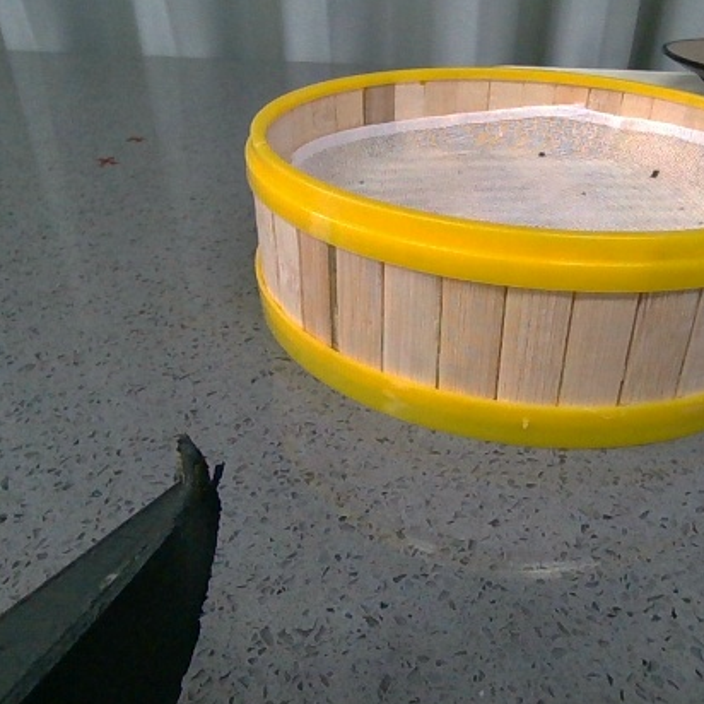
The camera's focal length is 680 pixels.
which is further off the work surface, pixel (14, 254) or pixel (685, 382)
pixel (685, 382)
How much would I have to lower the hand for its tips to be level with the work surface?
2.3 in
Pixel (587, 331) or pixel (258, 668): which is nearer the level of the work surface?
pixel (258, 668)
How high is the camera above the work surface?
5.2 in
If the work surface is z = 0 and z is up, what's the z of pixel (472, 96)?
2.1 in
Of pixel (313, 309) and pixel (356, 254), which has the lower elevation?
pixel (313, 309)
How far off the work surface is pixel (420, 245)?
2.3 in
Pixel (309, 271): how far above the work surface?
1.5 in
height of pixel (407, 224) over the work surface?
2.5 in
